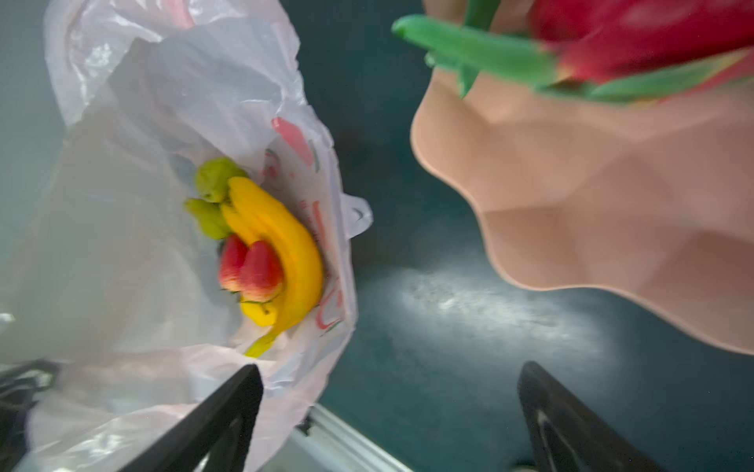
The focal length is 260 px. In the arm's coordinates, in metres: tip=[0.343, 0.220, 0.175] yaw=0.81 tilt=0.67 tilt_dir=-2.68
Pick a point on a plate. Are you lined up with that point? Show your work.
Plate: pixel (592, 183)
Going straight down, the gripper lands at: (501, 257)
Gap right in the picture: about 0.050 m
Gap up in the picture: about 0.060 m
Picture right, in the arm's axes = (cos(yaw), sin(yaw)) = (cos(0.81), sin(0.81)) = (0.689, 0.724)
Picture up, in the arm's axes = (-sin(yaw), cos(yaw)) = (-0.724, 0.689)
Move = gap right * picture right + gap up * picture up = 0.050 * (0.689, 0.724) + 0.060 * (-0.724, 0.689) = (-0.009, 0.078) m
Goal = tip + move = (0.343, 0.220) + (-0.009, 0.078) = (0.334, 0.298) m
Length of the move = sqrt((-0.009)^2 + 0.078^2) = 0.079 m
Lined up (within 0.02 m)? 0.079 >= 0.02, so no
